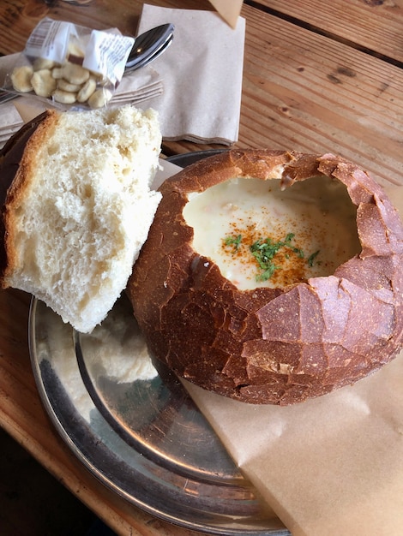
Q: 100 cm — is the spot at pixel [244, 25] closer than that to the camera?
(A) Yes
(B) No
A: (A)
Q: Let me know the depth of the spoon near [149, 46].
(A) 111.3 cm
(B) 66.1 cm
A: (B)
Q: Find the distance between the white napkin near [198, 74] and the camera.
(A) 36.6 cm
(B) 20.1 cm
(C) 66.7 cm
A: (C)
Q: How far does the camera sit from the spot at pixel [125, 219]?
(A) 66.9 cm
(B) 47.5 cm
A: (B)
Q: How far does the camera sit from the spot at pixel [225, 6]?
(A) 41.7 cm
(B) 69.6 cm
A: (B)
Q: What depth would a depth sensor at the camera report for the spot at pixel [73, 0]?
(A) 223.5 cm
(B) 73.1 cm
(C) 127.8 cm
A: (B)
